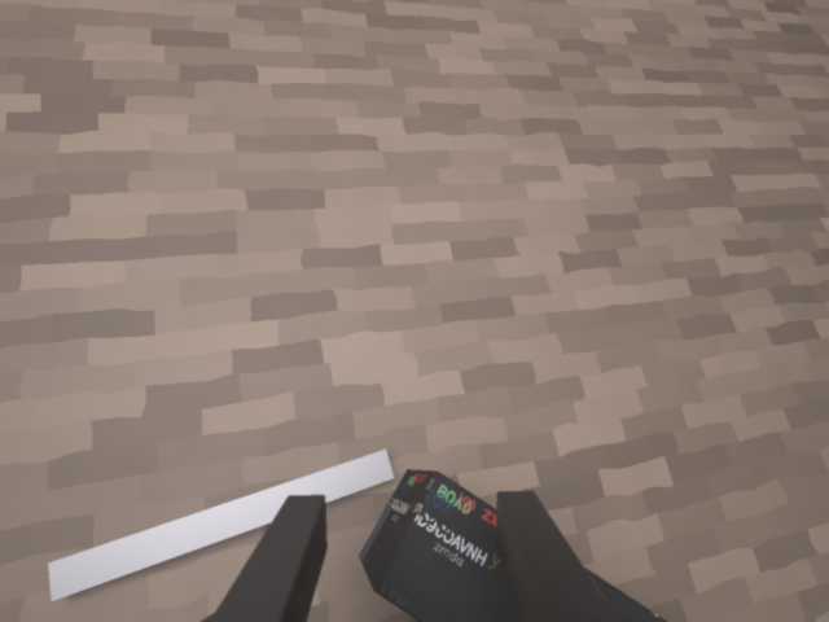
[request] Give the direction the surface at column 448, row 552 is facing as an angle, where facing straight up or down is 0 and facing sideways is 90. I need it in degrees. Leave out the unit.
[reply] 0
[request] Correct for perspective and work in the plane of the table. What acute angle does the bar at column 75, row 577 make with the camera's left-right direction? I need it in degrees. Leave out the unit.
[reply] 18
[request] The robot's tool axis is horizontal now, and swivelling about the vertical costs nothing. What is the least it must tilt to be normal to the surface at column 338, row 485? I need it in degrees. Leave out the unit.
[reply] 90
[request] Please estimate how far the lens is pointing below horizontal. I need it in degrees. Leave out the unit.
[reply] 68
